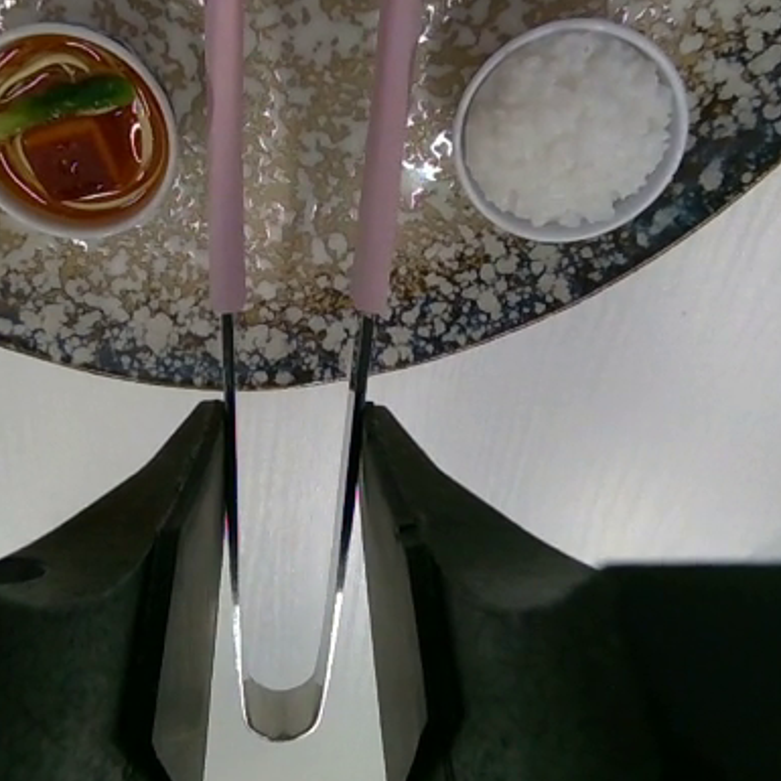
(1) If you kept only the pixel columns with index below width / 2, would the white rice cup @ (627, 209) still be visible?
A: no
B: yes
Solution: A
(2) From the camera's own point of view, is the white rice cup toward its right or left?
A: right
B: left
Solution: A
